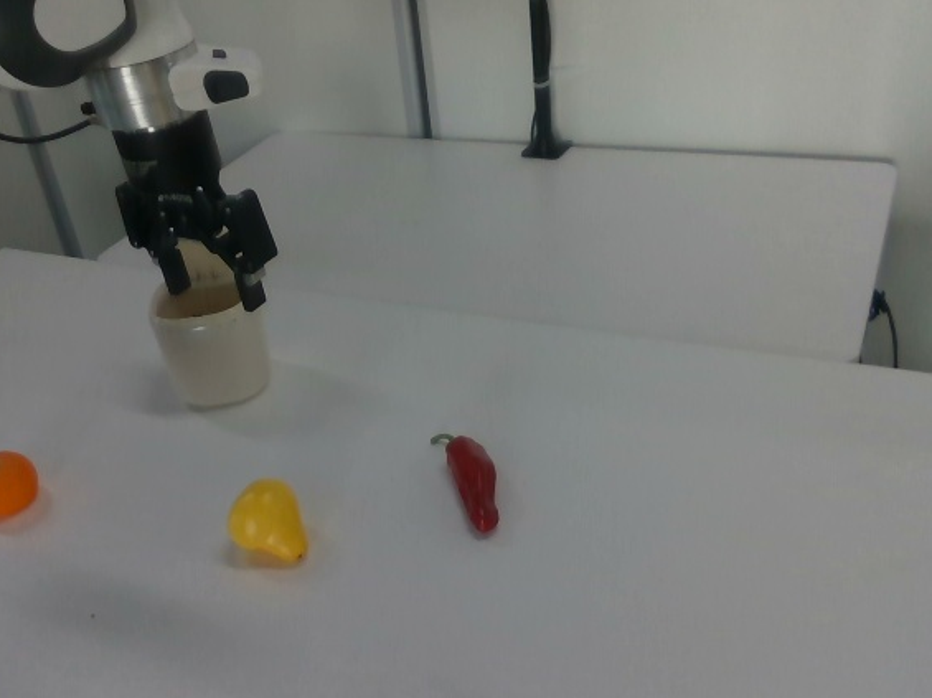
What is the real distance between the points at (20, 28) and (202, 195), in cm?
19.8
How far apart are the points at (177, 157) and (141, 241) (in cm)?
12.9
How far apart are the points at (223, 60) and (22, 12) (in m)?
0.162
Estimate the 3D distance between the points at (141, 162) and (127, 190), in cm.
8.5
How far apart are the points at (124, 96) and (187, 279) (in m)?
0.206
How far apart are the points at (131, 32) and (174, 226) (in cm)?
17.4
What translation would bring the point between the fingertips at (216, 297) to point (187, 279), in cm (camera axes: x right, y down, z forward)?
-3.1, -1.8, 2.6
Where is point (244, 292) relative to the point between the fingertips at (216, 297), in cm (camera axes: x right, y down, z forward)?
3.1, -0.1, -4.4
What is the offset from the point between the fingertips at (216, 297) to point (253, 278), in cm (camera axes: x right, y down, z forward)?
3.9, -1.3, -4.9
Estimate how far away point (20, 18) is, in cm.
61.9
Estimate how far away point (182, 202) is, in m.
0.803
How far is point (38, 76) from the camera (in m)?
0.647
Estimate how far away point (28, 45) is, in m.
0.628
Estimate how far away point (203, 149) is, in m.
0.776
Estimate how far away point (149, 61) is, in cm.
71.7
